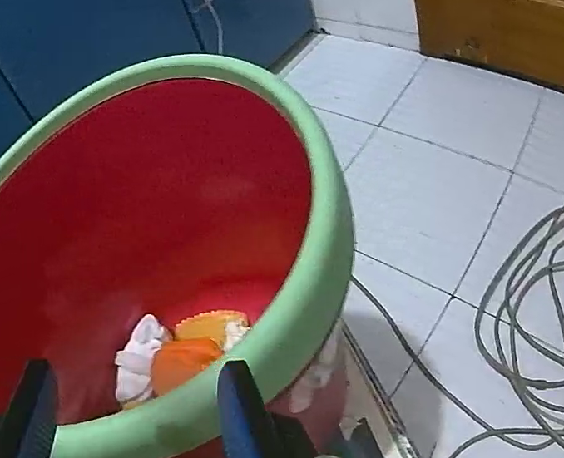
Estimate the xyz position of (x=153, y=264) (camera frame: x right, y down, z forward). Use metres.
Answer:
(-0.106, 0.030, 0.413)

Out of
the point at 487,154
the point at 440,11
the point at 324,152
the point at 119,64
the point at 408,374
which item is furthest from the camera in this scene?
the point at 440,11

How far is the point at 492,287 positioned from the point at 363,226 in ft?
0.820

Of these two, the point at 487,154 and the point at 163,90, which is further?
the point at 487,154

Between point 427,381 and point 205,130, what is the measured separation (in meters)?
0.524

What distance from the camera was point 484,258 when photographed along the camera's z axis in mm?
792

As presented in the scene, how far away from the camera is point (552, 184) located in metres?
0.850

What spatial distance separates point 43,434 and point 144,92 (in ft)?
0.864

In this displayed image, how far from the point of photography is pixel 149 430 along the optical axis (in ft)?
0.524

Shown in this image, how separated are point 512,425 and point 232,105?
582 millimetres

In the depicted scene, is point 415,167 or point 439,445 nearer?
point 439,445

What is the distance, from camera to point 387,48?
120.6 cm

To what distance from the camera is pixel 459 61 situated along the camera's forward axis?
1115 millimetres

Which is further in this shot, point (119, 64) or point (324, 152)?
point (119, 64)

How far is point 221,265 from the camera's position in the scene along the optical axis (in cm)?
43.4

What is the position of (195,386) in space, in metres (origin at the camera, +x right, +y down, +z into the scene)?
(-0.028, 0.054, 0.166)

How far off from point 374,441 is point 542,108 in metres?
0.872

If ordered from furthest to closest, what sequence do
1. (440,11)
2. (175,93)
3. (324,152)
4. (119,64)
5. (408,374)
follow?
(440,11)
(119,64)
(408,374)
(175,93)
(324,152)

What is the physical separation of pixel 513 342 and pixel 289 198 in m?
0.529

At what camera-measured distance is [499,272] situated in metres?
0.767

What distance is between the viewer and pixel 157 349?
38.5 cm

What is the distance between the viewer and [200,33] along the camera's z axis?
97.3 cm

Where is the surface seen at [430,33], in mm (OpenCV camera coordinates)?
(363, -437, 1087)
